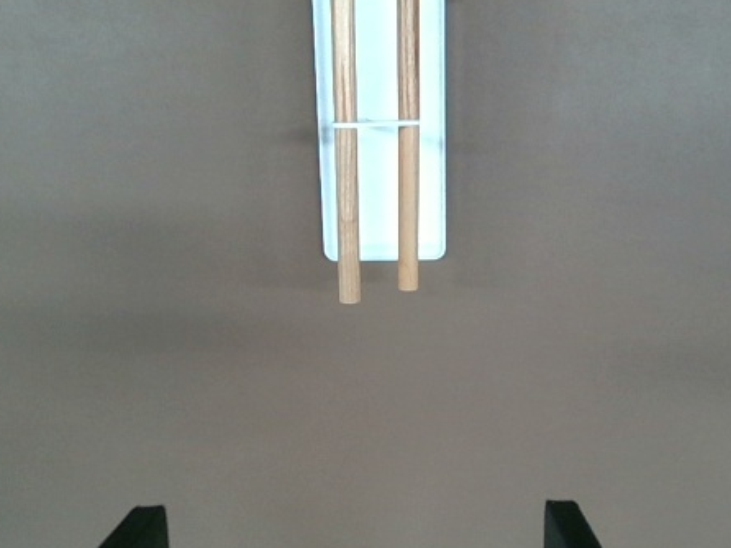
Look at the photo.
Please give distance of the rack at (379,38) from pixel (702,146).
0.283 m.
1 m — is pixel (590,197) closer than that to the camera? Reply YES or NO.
YES.
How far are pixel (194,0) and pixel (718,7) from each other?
0.421 m.
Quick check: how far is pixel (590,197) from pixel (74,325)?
0.472 m.
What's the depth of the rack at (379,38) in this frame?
0.491 m.
